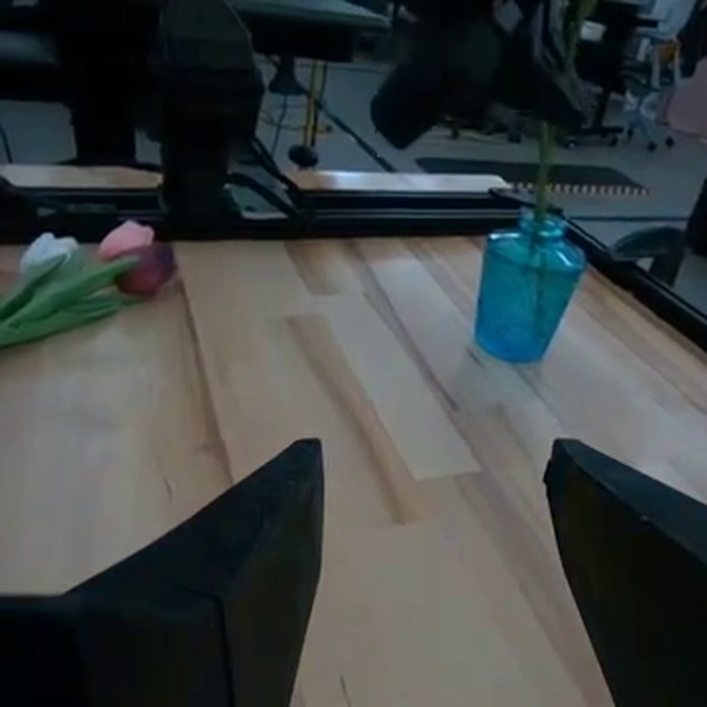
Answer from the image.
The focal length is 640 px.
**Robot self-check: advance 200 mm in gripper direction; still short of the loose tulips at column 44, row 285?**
yes

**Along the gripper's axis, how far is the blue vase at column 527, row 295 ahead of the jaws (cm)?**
About 32.2 cm along the axis.

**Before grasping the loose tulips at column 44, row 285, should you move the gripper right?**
no

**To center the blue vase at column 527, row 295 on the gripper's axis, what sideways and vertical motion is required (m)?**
It's 0.086 m right and 0.056 m down in the gripper's frame.

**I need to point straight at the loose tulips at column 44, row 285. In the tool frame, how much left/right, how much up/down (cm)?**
You'd move 22.8 cm left and 4.4 cm down.

